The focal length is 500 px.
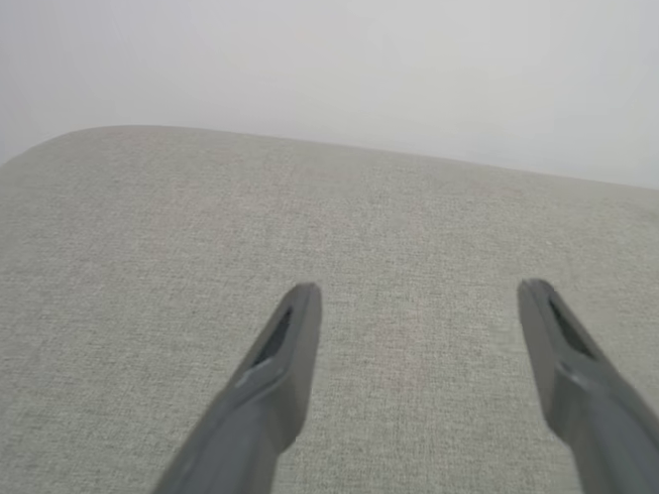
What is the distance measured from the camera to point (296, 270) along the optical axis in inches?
12.82

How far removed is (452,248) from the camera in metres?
0.346

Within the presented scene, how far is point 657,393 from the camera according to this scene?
246 mm

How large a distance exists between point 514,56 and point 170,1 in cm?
41.3

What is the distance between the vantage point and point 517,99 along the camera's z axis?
61.0 cm

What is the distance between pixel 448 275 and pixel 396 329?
0.061 metres

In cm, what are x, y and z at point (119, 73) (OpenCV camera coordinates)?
(-25.6, -21.7, 65.6)

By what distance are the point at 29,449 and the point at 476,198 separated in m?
0.333

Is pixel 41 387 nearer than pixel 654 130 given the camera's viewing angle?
Yes

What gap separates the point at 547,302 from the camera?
0.089m

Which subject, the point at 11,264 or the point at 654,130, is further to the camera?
the point at 654,130

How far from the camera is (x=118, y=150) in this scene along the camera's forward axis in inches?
19.26

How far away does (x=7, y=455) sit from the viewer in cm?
23.2

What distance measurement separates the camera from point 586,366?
0.073m

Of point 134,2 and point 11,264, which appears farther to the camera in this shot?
point 134,2

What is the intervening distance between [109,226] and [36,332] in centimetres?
10.1

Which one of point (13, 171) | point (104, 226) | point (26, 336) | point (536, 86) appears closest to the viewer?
point (26, 336)

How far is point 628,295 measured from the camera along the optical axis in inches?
12.13

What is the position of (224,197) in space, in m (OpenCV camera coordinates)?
(-0.079, -0.039, 0.402)

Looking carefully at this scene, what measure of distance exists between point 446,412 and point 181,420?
12.2 cm

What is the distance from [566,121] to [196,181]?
1.566 feet

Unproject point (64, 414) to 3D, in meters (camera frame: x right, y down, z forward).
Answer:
(-0.116, 0.074, 0.247)

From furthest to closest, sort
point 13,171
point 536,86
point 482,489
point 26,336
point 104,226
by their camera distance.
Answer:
point 536,86 → point 13,171 → point 104,226 → point 26,336 → point 482,489
